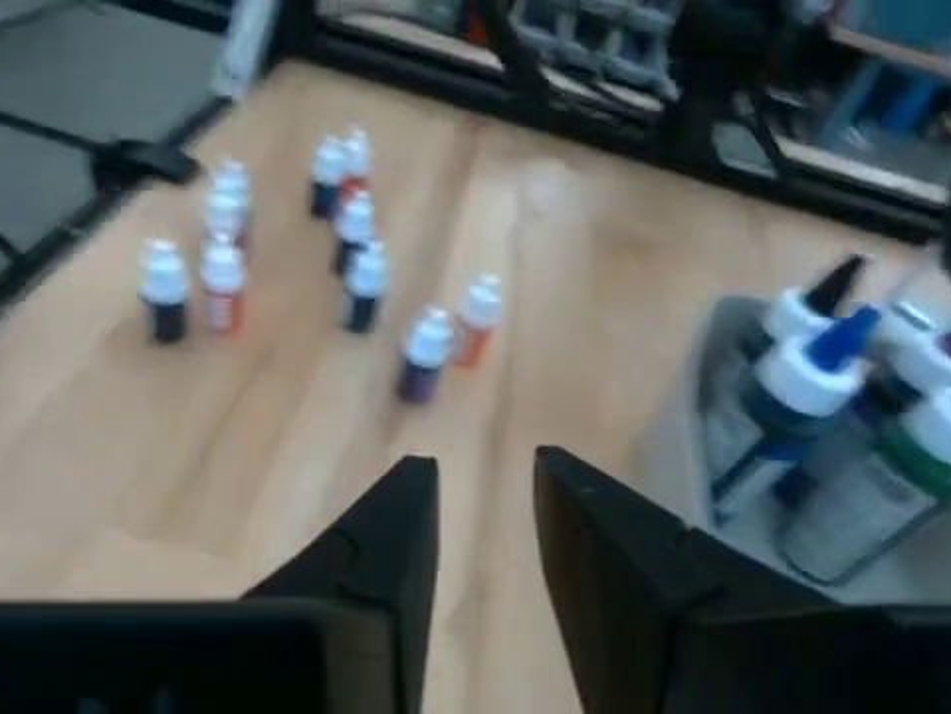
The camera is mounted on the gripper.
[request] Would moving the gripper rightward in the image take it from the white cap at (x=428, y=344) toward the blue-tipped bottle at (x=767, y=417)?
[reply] Yes.
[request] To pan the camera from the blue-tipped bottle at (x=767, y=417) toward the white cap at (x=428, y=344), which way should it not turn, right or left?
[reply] Right.
